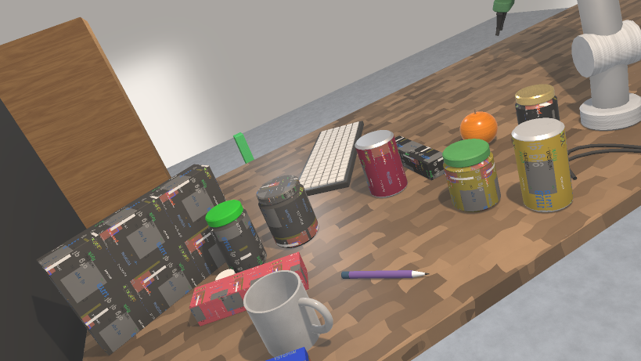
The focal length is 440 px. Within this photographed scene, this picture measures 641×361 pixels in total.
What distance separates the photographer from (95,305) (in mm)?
660

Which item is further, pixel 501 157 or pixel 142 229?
pixel 501 157

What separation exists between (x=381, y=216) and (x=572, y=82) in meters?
0.594

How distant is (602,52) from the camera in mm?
709

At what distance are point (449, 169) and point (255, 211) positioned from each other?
45.8 cm

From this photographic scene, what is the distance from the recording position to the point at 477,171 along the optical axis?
2.126 feet

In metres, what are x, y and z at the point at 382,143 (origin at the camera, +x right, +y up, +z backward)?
(0.109, 0.065, -0.773)

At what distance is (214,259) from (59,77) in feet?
5.392

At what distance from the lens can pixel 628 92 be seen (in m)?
0.751

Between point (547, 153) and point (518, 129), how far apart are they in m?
0.053

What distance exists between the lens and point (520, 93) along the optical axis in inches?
29.76

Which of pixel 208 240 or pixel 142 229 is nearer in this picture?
pixel 142 229

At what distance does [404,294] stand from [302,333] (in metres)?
0.143

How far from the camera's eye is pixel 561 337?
4.770 feet

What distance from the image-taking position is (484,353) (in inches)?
59.08

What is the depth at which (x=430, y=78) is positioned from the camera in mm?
1397

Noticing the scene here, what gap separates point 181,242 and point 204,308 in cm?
14.1

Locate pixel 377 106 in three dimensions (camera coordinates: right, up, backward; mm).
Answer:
(174, 227, -1330)

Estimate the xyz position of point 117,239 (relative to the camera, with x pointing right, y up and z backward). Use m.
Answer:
(-0.312, -0.090, -0.675)

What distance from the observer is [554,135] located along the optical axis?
57.2cm
